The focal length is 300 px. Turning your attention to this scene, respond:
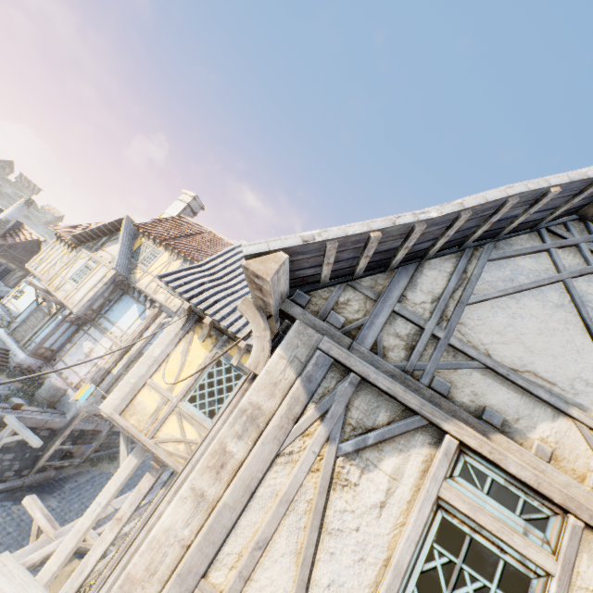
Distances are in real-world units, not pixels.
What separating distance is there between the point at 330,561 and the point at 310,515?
1.01 feet

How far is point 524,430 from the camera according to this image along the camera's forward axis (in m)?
2.56

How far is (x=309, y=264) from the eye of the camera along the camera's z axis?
2482 mm

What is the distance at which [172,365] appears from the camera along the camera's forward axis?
6996mm

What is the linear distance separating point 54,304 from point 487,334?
20840mm

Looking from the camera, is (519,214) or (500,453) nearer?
(500,453)

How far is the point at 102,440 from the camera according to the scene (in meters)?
16.6

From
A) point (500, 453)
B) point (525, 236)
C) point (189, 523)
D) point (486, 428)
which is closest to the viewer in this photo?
point (189, 523)

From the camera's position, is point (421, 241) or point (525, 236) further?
point (525, 236)

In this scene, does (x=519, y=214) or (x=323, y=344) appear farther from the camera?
(x=519, y=214)

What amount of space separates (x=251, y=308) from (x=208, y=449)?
1237mm

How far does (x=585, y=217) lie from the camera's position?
3271 millimetres

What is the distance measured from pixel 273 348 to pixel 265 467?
1.01m

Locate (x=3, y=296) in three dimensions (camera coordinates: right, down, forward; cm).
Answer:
(-2225, -4, 2250)

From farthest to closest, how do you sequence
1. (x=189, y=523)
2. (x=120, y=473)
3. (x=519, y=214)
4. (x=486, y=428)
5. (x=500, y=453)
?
1. (x=120, y=473)
2. (x=519, y=214)
3. (x=486, y=428)
4. (x=500, y=453)
5. (x=189, y=523)

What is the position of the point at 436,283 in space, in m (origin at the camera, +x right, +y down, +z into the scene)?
(1.43, -0.14, 3.03)

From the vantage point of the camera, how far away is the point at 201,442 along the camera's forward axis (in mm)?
2588

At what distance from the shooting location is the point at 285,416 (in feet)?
7.89

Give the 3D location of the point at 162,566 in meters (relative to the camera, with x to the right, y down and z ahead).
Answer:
(-0.94, 1.89, 2.08)

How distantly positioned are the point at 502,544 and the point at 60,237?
26.4 m

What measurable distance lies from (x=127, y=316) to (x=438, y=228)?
17.9m

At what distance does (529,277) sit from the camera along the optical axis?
3074 millimetres

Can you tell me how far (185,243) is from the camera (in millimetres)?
18453
